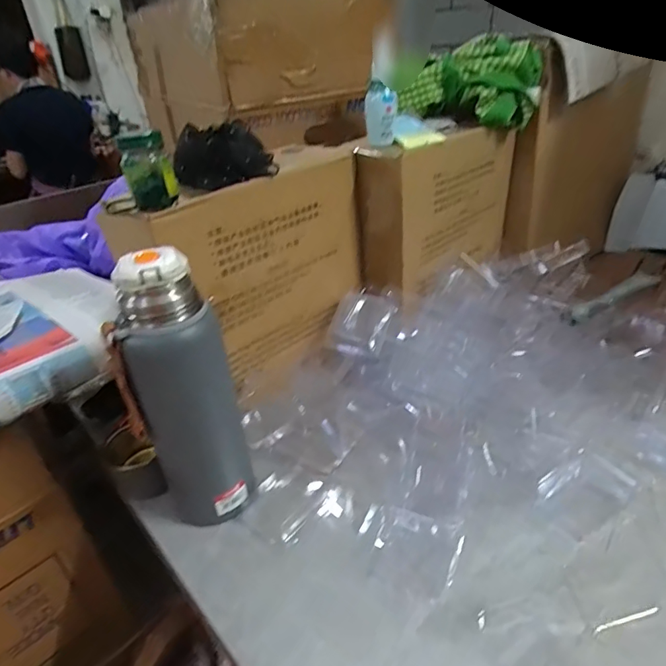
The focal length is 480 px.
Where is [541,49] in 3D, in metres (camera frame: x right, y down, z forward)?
(0.290, -0.395, 0.672)

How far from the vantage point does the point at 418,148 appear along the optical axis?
58.8 cm

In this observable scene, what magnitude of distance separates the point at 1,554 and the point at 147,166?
0.45 metres

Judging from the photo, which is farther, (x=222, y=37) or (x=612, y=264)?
(x=612, y=264)

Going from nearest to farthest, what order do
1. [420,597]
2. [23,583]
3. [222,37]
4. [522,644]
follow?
[522,644], [420,597], [23,583], [222,37]

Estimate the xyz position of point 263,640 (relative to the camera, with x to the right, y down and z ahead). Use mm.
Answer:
(-54, 239, 376)

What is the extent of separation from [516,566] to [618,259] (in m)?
0.77

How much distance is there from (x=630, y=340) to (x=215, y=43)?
69.7 cm

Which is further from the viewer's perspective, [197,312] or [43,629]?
[43,629]

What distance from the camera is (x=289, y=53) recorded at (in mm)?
746

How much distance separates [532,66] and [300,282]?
432 mm

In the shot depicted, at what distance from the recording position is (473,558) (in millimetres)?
418

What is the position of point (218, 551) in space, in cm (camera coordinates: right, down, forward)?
(-10.6, 20.3, 44.9)

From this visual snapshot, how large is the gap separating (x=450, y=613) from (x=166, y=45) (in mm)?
970

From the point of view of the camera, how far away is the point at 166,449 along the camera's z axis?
1.485 ft

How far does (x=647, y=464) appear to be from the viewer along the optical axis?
49.3cm

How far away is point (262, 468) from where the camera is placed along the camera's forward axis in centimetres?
55.4

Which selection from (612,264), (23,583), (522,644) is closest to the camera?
(522,644)

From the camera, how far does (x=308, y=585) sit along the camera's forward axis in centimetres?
41.0

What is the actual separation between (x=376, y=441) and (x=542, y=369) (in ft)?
0.70

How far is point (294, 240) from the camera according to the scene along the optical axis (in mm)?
585

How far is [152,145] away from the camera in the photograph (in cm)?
44.4

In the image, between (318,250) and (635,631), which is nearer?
(635,631)
